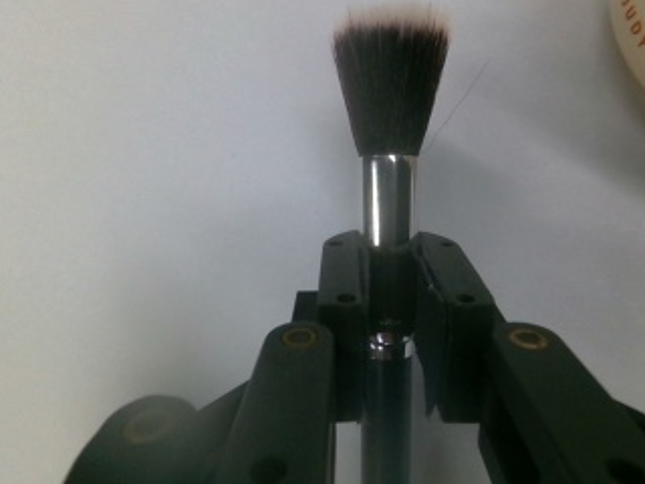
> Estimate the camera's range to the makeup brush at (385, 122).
It's about 7.6 centimetres away.
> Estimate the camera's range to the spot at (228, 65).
It's about 15.7 centimetres away.
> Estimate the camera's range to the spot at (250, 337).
It's about 14.4 centimetres away.
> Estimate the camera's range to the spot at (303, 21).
It's about 15.2 centimetres away.
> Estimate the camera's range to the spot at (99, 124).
It's about 16.8 centimetres away.
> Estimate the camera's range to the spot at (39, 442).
It's about 16.1 centimetres away.
